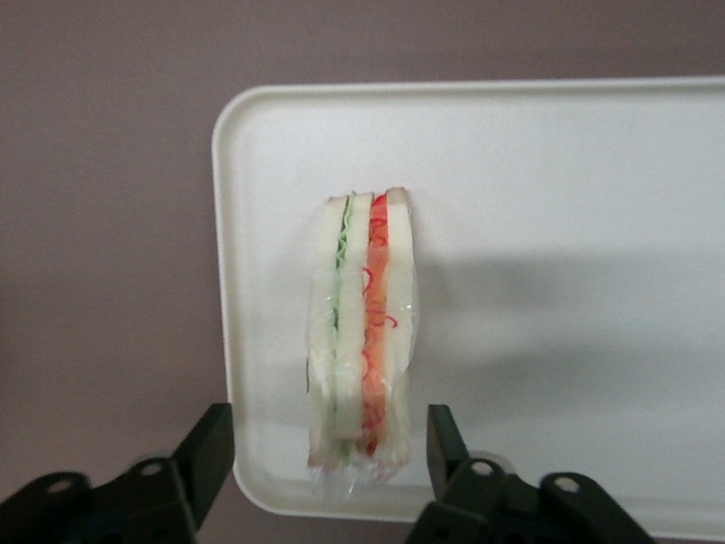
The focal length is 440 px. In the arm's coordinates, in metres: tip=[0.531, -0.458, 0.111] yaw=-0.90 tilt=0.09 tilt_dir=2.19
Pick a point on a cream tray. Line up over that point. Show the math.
Cream tray: at (566, 285)
Where the gripper would land: (340, 397)
Error right in the picture ≈ 0.122 m
Error up in the picture ≈ 0.032 m
Picture right, in the arm's axes = (cos(yaw), sin(yaw)) = (cos(-0.90), sin(-0.90)) = (0.622, -0.783)
Picture up, in the arm's axes = (-sin(yaw), cos(yaw)) = (0.783, 0.622)
Move = error right × picture right + error up × picture up = 0.122 × (0.622, -0.783) + 0.032 × (0.783, 0.622) = (0.101, -0.076) m
New position = tip + move = (0.531, -0.458) + (0.101, -0.076) = (0.632, -0.534) m
Distance to move = √(0.101² + (-0.076)²) = 0.126 m
Lined up already (within 0.02 m)? 0.126 ≥ 0.02, so no
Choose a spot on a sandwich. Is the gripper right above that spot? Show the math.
Sandwich: at (364, 330)
Where the gripper would land: (340, 397)
Error right in the picture ≈ 0.009 m
Error up in the picture ≈ 0.022 m
Picture right, in the arm's axes = (cos(yaw), sin(yaw)) = (cos(-0.90), sin(-0.90)) = (0.622, -0.783)
Picture up, in the arm's axes = (-sin(yaw), cos(yaw)) = (0.783, 0.622)
Move = error right × picture right + error up × picture up = 0.009 × (0.622, -0.783) + 0.022 × (0.783, 0.622) = (0.023, 0.007) m
New position = tip + move = (0.531, -0.458) + (0.023, 0.007) = (0.554, -0.451) m
Distance to move = √(0.023² + 0.007²) = 0.024 m
Lined up (within 0.02 m)? 0.024 ≥ 0.02, so no
